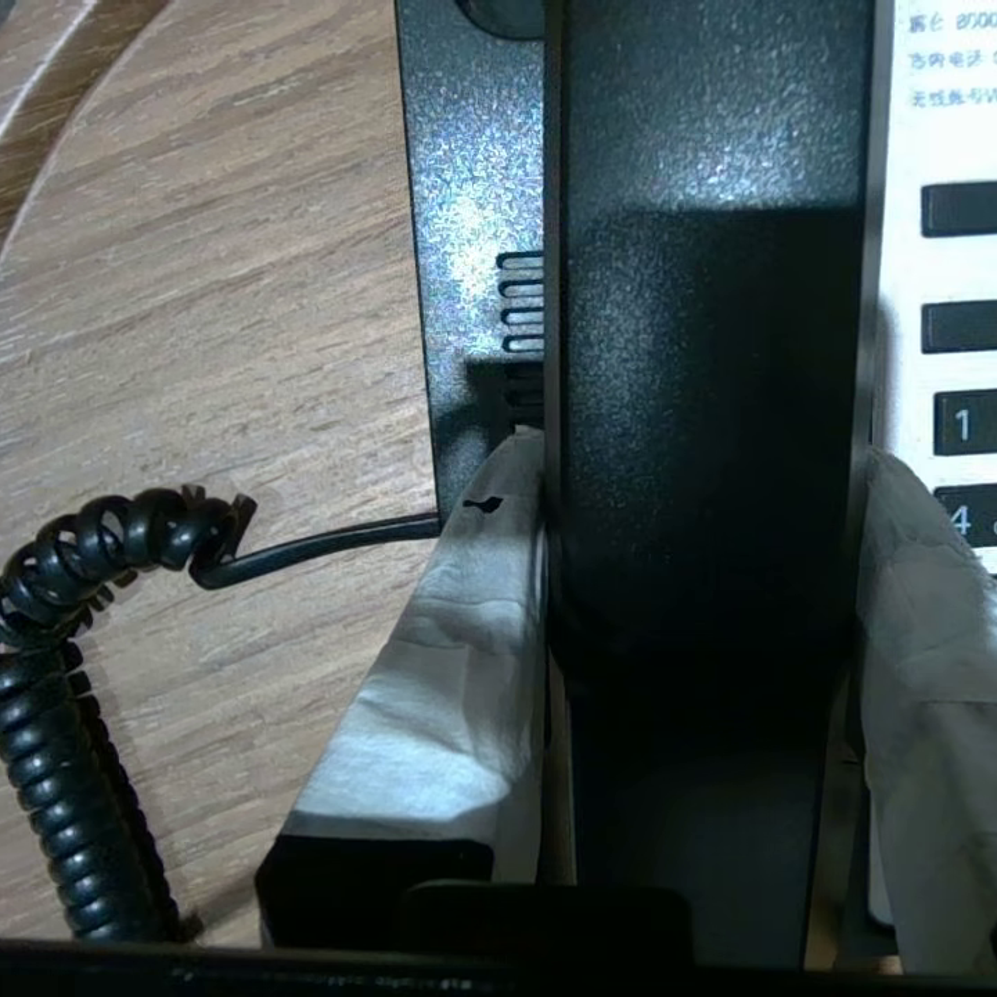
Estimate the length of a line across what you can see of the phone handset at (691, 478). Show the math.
Actual span ~ 3.7 cm
Edge pixels: (556, 473), (846, 484)
Span in pixels = sqrt((846 - 556)**2 + (484 - 473)**2) = 290 px
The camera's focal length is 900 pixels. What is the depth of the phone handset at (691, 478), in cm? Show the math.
Distance = focal length * actual span / span in pixels = 900 * 3.7 / 290 = 11.5 cm
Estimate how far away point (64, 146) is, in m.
0.174
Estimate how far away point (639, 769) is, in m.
0.123
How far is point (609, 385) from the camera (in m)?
0.113
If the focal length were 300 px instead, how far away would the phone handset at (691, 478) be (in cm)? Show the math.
Distance = focal length * actual span / span in pixels = 300 * 3.7 / 290 = 3.8 cm
